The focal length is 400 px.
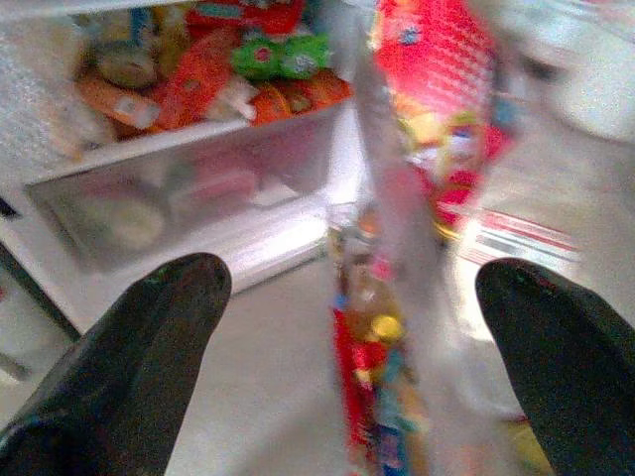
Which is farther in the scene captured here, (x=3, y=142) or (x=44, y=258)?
(x=44, y=258)

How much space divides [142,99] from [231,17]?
18.1 centimetres

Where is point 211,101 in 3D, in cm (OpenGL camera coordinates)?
(-17.0, 21.0, -63.6)

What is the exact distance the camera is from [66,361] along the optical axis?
0.061m

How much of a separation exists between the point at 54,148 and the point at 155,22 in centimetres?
31.5

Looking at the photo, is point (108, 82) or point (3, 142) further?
point (108, 82)

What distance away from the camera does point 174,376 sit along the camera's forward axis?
73 millimetres

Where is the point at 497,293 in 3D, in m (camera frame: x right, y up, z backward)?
(0.042, -0.014, -0.093)

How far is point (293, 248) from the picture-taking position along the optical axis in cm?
88.0

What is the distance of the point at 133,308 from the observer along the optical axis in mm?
70

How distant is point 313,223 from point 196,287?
2.610ft

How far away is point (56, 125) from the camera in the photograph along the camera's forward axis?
390mm

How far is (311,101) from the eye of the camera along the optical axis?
2.354 feet

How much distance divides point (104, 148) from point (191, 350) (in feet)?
1.984

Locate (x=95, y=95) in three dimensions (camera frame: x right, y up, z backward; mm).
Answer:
(-315, 195, -564)

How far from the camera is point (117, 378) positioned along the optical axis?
58 mm

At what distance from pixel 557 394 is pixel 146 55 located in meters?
0.681

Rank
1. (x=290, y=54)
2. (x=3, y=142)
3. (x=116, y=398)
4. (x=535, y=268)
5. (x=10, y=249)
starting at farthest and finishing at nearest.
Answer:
(x=290, y=54)
(x=10, y=249)
(x=3, y=142)
(x=535, y=268)
(x=116, y=398)

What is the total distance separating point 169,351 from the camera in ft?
0.231

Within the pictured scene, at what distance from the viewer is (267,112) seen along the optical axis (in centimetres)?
68.8

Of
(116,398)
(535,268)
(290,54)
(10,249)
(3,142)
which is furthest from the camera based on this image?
(290,54)

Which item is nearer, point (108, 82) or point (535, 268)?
point (535, 268)

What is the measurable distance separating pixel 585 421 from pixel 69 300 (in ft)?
2.356
